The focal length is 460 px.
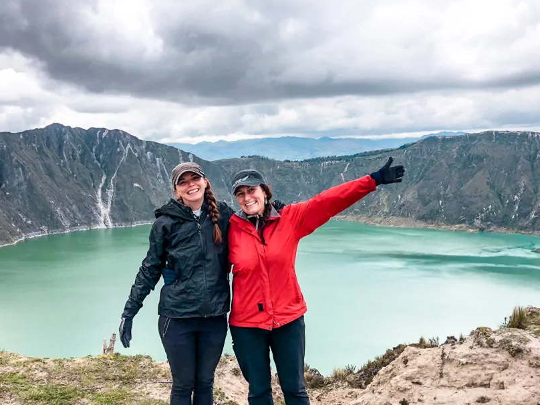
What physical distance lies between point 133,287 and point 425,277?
4416 centimetres

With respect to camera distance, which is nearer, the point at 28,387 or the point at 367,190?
the point at 367,190

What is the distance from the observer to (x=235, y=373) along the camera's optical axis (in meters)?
7.17

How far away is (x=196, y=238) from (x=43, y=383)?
3994 millimetres

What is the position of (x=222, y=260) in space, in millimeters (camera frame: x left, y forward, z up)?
(378, 3667, -462)

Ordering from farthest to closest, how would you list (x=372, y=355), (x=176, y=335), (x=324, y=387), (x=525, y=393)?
(x=372, y=355), (x=324, y=387), (x=525, y=393), (x=176, y=335)

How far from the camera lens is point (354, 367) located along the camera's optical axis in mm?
12048

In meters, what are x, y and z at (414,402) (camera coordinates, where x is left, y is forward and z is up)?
(-1.98, 6.24, -2.76)

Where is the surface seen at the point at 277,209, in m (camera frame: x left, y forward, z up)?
(-0.06, 3.82, -0.06)

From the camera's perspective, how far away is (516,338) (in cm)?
642

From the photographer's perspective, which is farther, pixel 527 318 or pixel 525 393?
pixel 527 318

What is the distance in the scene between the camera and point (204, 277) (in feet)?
11.8

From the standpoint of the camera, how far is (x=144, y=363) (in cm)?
701

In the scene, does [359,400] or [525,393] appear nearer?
[525,393]

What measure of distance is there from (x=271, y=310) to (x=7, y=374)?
482 centimetres

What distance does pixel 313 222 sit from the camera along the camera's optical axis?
3772 millimetres

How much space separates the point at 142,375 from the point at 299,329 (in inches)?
147

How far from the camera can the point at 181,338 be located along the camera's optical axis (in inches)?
143

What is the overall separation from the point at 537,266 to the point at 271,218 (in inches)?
2299

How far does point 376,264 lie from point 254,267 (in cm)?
5133

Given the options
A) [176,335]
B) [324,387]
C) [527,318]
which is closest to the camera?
[176,335]

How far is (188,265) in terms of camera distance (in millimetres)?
3584

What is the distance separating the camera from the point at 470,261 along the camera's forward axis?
183 ft
